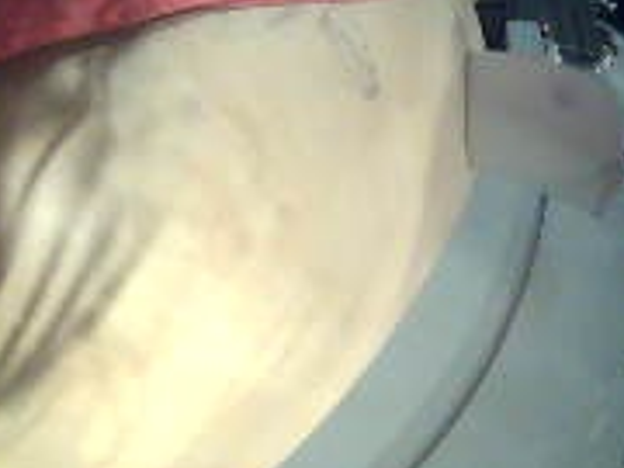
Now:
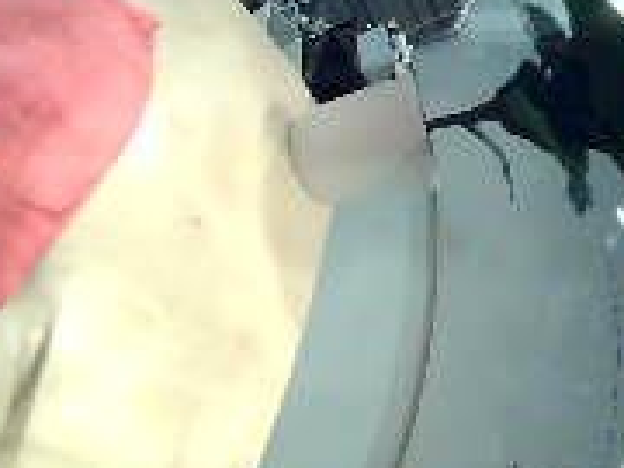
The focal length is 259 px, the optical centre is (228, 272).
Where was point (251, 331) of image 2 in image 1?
[363, 301]
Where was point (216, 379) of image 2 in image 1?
[295, 360]
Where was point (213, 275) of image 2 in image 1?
[362, 192]
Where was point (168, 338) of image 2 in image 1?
[262, 277]
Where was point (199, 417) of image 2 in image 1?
[248, 409]
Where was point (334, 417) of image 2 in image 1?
[352, 408]
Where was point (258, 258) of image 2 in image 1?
[410, 197]
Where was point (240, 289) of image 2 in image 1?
[380, 233]
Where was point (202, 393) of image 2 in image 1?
[269, 377]
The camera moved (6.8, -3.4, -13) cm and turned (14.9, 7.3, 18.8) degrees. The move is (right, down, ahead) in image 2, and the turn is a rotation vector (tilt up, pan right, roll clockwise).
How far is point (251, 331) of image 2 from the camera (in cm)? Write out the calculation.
Match in image 1: (363, 301)
Lens distortion: too large to triangulate
Depth ≈ 33.9 cm
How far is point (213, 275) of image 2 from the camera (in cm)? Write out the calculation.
Match in image 1: (362, 192)
Lens distortion: too large to triangulate
Depth ≈ 29.8 cm
